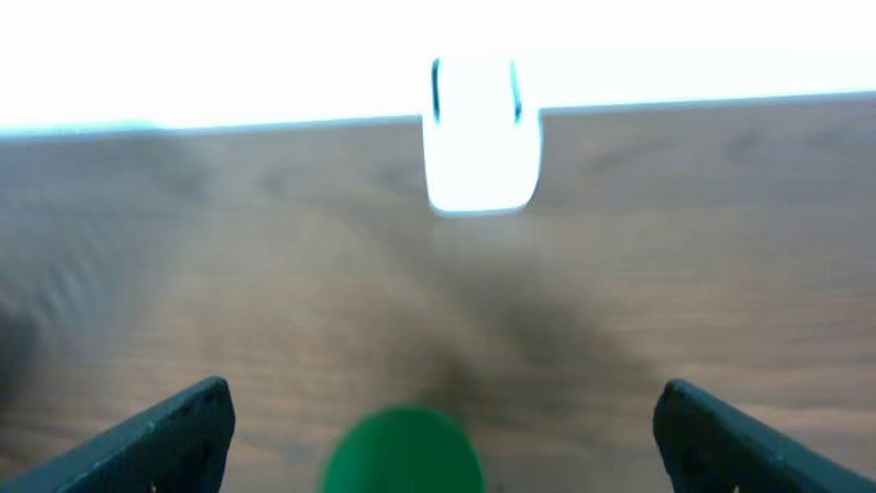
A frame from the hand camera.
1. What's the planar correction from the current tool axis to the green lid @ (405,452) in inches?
0.6 left / 3.4 down
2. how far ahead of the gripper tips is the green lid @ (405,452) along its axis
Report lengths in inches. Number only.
2.3
